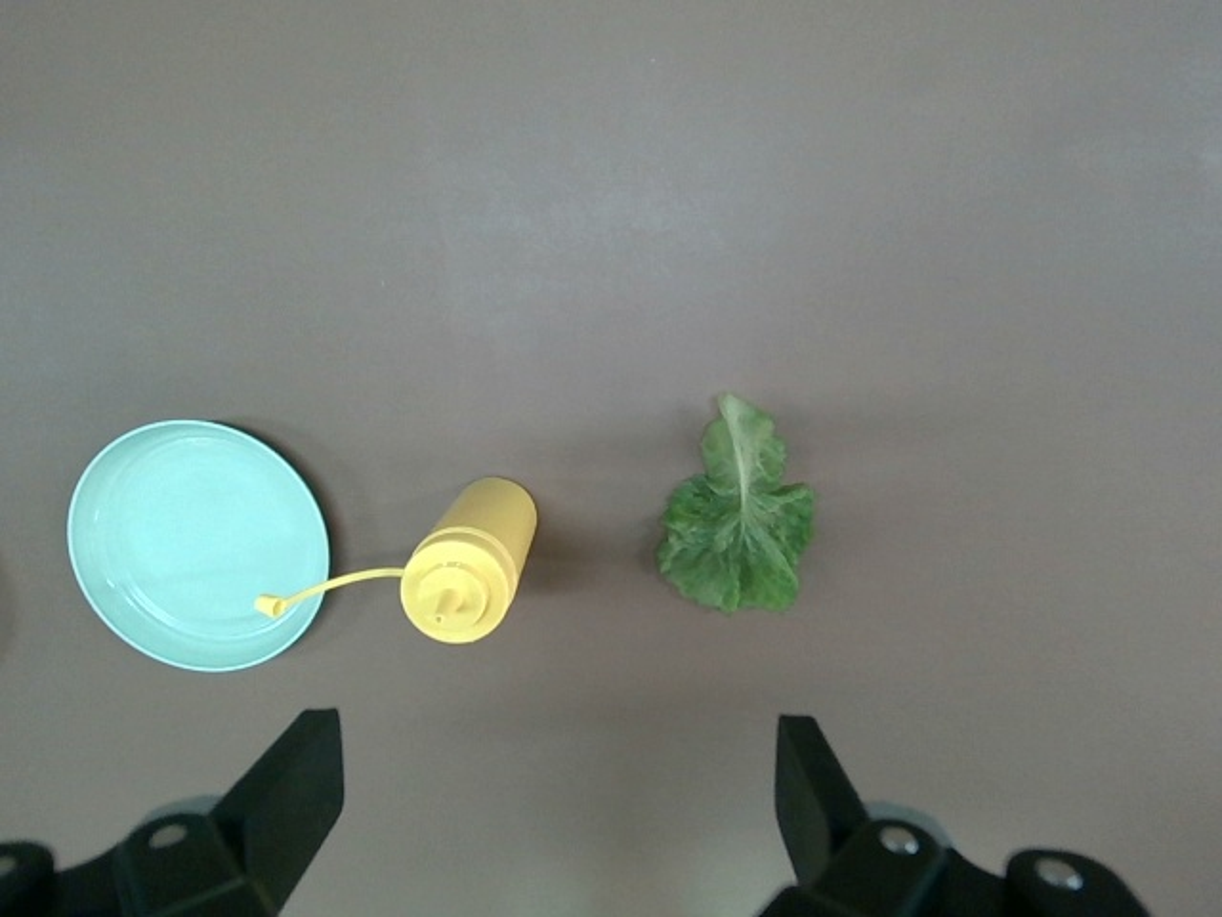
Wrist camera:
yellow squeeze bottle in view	Yes
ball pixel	Ball not visible
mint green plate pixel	193,545
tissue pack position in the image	Not visible
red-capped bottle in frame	No
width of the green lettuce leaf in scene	11 cm
